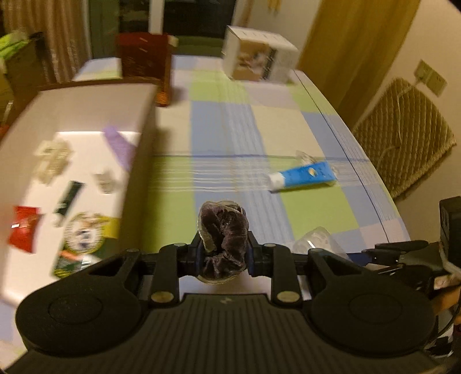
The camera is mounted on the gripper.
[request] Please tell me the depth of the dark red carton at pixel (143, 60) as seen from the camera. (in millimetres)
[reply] Roughly 326 mm from the viewpoint.
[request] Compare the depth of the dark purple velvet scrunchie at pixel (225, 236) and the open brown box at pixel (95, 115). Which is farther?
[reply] The more distant is the open brown box.
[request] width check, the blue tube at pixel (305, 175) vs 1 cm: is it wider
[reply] yes
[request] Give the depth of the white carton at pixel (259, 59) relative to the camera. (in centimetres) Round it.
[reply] Maybe 50 cm.
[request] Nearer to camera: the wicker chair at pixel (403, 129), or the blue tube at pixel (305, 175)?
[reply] The blue tube is closest.
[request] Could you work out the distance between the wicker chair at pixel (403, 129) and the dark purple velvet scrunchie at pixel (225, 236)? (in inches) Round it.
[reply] Straight line: 36 in.
